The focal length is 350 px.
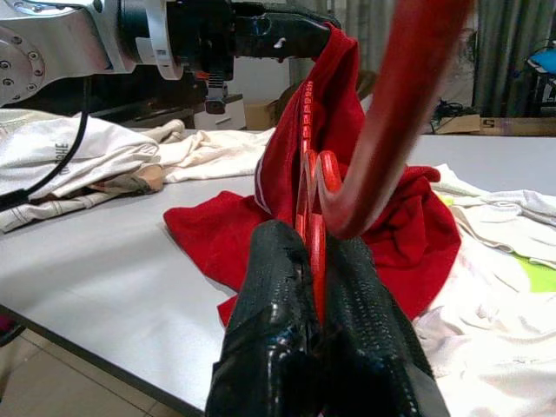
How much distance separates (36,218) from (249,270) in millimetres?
596

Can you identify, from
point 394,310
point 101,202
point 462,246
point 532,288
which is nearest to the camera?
point 394,310

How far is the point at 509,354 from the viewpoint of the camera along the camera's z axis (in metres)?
0.184

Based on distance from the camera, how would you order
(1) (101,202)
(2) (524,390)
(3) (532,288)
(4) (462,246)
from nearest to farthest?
1. (2) (524,390)
2. (3) (532,288)
3. (4) (462,246)
4. (1) (101,202)

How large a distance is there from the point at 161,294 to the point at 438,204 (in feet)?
0.882

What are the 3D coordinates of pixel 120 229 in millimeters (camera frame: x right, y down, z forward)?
(-223, 31, 500)

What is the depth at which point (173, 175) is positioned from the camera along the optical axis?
650mm

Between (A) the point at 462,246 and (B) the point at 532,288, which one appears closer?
(B) the point at 532,288

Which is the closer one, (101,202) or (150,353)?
(150,353)

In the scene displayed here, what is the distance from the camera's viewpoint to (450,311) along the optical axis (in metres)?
0.231

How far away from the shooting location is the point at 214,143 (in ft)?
2.588

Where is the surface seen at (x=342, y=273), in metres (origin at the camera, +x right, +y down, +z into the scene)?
(0.013, 0.013, 0.067)

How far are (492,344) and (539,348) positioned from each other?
21mm

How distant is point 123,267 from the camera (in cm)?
40.3

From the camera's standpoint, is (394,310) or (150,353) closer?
(394,310)

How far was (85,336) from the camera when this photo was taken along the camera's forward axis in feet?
0.980

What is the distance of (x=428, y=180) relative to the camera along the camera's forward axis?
1.067 feet

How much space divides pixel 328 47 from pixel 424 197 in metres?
0.150

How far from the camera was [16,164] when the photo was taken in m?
0.511

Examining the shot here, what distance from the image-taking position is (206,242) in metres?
0.405

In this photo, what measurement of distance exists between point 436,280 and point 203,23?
23.9 centimetres

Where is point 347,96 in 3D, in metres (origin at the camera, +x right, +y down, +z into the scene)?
(0.050, -0.078, 0.248)
